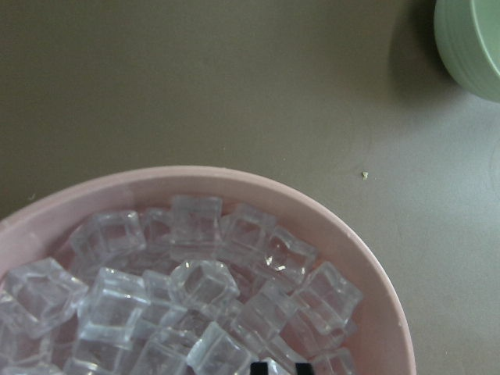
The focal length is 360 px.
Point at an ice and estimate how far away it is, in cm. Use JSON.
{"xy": [117, 300], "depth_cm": 15.1}
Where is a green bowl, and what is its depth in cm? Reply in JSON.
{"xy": [466, 23], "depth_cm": 24.0}
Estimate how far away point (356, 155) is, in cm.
26.9
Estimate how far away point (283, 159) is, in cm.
24.8
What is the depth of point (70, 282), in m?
0.145
